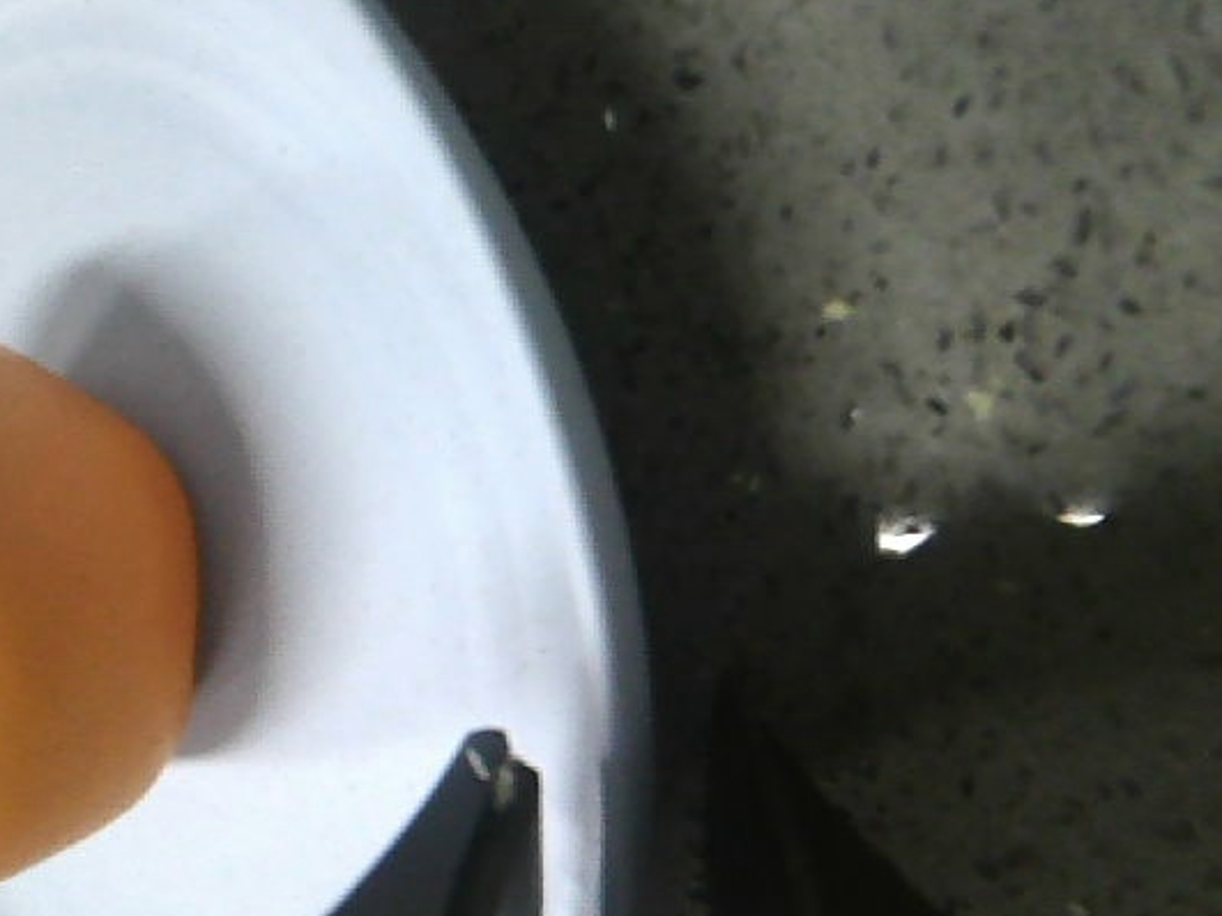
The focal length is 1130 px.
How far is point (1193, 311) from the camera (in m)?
0.096
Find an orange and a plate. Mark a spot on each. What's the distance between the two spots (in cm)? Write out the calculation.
Orange: pixel (31, 551), depth ≈ 13.6 cm
Plate: pixel (199, 187), depth ≈ 15.4 cm
Gap in the image plane ≈ 5.0 cm
Depth gap = 15.4 - 13.6 = 1.8 cm
Straight-line distance = sqrt(gap in the image plane^2 + depth gap^2) = sqrt(5.0^2 + 1.8^2) = 5.3 cm
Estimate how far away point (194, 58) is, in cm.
14.7
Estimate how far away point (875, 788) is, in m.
0.119
